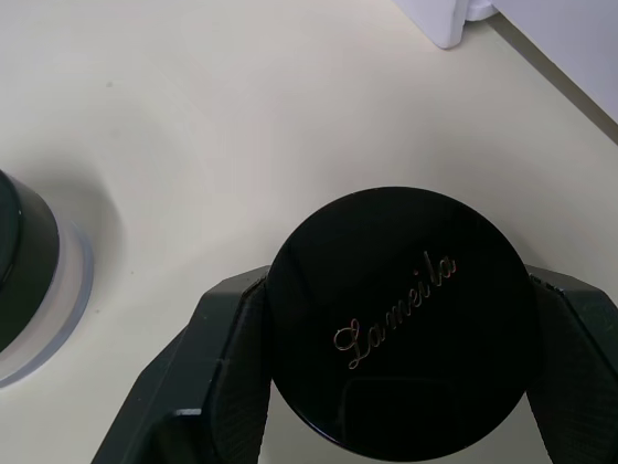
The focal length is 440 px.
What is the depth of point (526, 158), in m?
0.117
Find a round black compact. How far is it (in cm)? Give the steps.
Location: (403, 315)
Edge pixels: (387, 188), (417, 459)
Size in pixels = √((417 - 387)² + (459 - 188)²) = 273 px
True size ≈ 4.8 cm
Depth = focal length · true size / size in pixels = 440 · 4.8 / 273 = 7.7 cm
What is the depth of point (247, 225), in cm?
11.4
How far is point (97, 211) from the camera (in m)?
0.118
